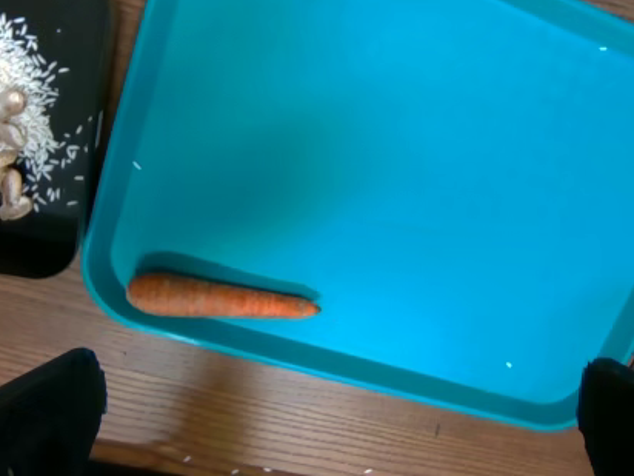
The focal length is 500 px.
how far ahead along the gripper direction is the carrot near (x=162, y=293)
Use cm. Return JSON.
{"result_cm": 19.7}

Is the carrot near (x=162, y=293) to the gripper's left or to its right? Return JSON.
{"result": "left"}

